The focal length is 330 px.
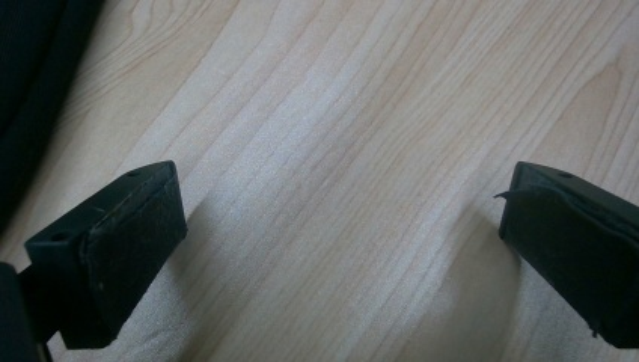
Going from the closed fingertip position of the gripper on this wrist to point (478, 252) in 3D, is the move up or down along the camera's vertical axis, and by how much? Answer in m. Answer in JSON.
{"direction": "down", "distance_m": 0.019}

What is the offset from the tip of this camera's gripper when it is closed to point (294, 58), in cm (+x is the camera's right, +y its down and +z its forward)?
(-1.9, -4.7, 0.9)

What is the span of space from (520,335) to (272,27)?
130mm

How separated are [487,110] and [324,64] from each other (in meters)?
0.06

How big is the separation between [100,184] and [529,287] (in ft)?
0.43

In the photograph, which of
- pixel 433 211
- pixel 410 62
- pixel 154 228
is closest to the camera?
pixel 154 228

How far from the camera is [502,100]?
0.375ft

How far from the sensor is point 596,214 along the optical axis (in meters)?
0.06

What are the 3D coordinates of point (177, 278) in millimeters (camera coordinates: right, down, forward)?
(-40, 27, 91)

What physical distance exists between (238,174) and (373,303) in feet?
0.18

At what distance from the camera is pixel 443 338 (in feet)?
0.28

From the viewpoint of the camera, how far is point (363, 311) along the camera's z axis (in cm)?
8.8

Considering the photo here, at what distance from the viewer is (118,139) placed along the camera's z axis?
0.352ft

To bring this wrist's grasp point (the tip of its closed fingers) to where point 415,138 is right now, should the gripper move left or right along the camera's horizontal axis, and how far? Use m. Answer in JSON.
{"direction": "right", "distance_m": 0.022}

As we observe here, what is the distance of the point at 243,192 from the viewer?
3.95 inches

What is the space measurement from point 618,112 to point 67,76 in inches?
7.50

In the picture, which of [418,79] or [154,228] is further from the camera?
[418,79]

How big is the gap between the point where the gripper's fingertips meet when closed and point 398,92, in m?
0.04

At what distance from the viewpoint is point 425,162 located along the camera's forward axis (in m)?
0.10

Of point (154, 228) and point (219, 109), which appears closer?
point (154, 228)

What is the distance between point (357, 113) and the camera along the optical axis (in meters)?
0.11

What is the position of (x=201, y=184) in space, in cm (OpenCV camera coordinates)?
(-3.7, 0.1, 10.1)

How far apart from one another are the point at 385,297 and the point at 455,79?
3.17 inches

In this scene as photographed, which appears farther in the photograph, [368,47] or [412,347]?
[368,47]

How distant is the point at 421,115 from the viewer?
11.1cm

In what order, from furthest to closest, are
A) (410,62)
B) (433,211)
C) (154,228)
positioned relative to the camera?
1. (410,62)
2. (433,211)
3. (154,228)

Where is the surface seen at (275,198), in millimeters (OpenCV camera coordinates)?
(-14, 5, 100)
